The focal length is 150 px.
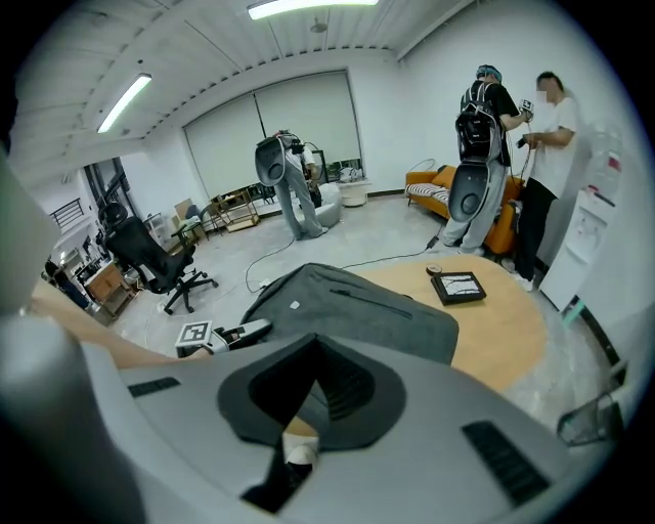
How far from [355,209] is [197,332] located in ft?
8.154

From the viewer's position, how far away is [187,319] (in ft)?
3.594

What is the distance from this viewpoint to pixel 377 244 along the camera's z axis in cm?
146.6

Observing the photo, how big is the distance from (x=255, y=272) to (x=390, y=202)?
2.343 m

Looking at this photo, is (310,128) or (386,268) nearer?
(386,268)

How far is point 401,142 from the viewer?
2.153 m

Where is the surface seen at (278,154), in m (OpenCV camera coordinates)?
(-0.378, -0.974, 1.206)

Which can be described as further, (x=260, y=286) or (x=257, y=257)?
(x=257, y=257)

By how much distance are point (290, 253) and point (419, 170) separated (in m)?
2.724

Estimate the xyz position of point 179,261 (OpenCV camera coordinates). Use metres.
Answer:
(-1.232, -0.006, 1.076)

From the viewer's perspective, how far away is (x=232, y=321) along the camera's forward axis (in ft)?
3.328

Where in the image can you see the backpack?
[348,308]

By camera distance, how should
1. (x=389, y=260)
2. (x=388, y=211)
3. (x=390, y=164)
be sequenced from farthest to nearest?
(x=390, y=164)
(x=388, y=211)
(x=389, y=260)

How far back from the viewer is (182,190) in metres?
2.540

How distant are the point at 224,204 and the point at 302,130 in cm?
202.4

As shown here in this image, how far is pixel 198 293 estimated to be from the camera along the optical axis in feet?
4.545

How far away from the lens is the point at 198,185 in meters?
2.550

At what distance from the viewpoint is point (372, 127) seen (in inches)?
82.07
